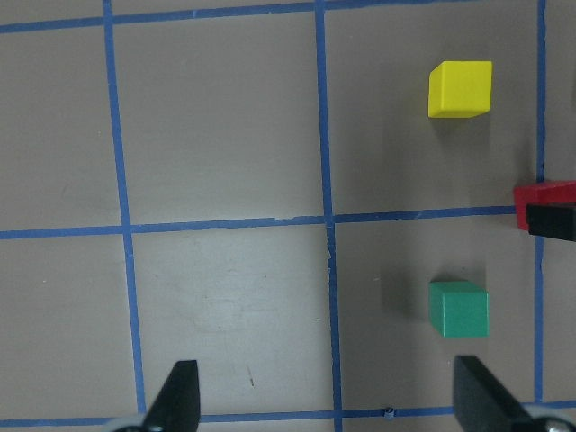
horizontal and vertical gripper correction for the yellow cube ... right by 158mm, up by 161mm
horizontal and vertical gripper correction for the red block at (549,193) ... right by 251mm, up by 52mm
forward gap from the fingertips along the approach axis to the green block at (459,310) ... 274mm
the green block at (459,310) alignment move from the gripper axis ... right by 163mm, down by 72mm
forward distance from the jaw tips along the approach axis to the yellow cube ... 282mm
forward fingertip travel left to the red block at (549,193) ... 276mm
